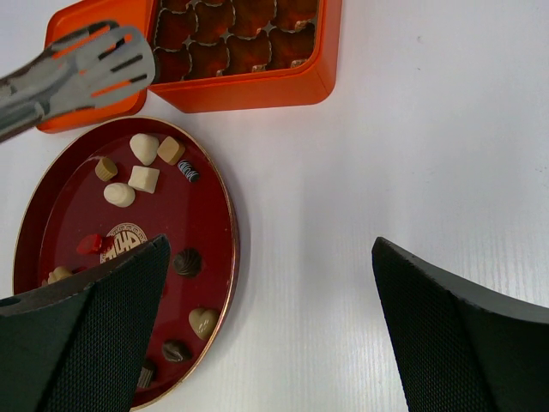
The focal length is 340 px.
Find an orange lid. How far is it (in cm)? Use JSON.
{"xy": [126, 12], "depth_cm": 44.0}
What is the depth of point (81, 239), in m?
0.40
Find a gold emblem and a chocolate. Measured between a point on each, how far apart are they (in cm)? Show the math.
Gold emblem: pixel (129, 235), depth ≈ 37.0 cm
Chocolate: pixel (187, 261), depth ≈ 32.0 cm
Offset across the image ≈ 8.0 cm
Depth offset = 37.0 − 32.0 = 5.0 cm
Distance = √(offset across the image² + depth offset²) = √(8.0² + 5.0²) = 9.4 cm
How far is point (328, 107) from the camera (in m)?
0.31
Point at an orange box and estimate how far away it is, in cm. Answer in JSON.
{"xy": [307, 83], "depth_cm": 28.4}
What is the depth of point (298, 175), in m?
0.31
